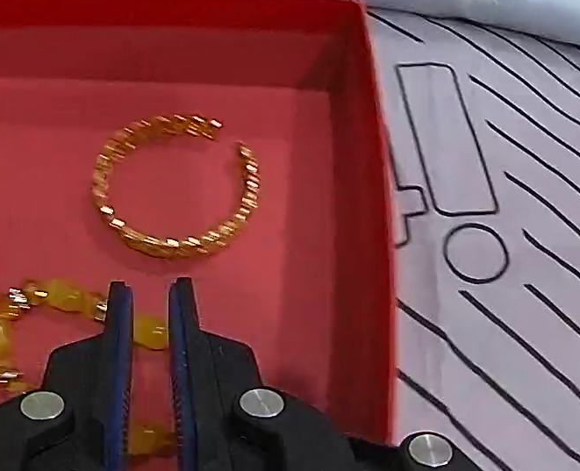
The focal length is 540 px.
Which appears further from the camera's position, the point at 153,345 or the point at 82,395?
the point at 153,345

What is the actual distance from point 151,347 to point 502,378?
114mm

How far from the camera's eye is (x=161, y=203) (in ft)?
0.612

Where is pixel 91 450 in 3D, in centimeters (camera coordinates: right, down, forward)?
(-2.7, 3.2, 7.1)

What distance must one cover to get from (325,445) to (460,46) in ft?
0.708

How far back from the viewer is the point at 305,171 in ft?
0.651

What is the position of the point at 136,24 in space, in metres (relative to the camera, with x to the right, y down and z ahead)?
(-0.056, -0.079, 0.187)

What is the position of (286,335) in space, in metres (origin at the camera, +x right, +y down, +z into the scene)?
(0.000, 0.031, 0.168)

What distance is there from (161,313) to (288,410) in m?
0.096

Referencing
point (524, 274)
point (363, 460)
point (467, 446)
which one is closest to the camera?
point (363, 460)

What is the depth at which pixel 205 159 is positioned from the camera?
0.197 metres

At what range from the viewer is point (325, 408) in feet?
0.514

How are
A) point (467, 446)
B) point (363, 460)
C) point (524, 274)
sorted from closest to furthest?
point (363, 460) < point (467, 446) < point (524, 274)

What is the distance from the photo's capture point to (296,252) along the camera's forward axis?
0.183 m

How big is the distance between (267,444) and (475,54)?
8.52 inches

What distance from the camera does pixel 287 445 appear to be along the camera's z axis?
0.238ft

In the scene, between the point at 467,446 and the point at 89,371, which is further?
the point at 467,446

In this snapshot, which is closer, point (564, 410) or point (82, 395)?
point (82, 395)

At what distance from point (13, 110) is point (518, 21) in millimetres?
238

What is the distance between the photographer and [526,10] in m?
0.230

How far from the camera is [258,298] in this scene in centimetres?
17.3

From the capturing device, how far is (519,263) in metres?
0.188

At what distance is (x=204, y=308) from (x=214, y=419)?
0.091 m
